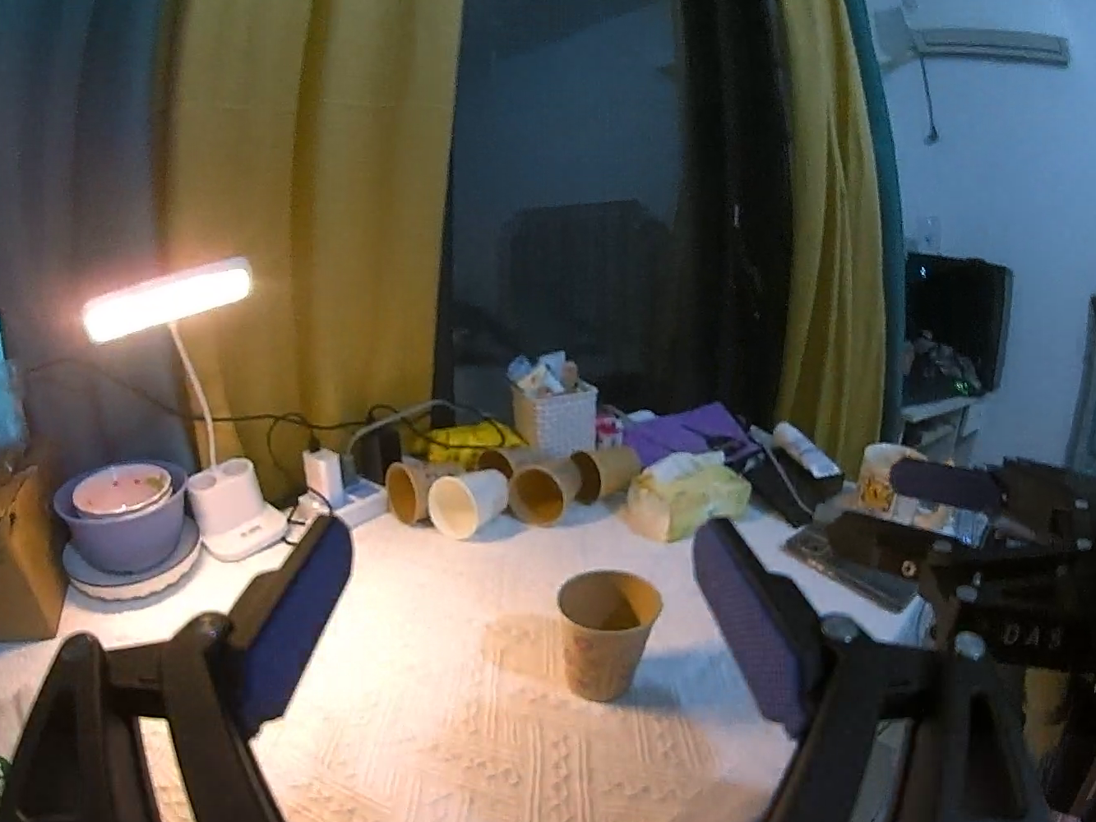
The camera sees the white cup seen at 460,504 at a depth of 540 millimeters.
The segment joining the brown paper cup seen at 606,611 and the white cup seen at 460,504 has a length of 231 millimeters.
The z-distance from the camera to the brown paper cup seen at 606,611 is 355 millimeters.
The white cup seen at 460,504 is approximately 92 millimeters in width.
